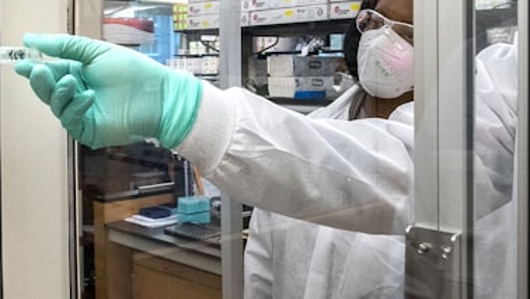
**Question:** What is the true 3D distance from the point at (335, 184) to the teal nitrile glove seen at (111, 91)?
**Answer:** 25.7cm

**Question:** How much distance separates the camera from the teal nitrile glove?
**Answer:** 76.3cm

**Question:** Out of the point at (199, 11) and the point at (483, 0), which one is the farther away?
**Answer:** the point at (199, 11)

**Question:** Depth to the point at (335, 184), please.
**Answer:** 87.4cm

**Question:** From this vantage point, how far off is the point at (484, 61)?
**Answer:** 72.6cm

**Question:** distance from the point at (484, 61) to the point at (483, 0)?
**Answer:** 5.4cm

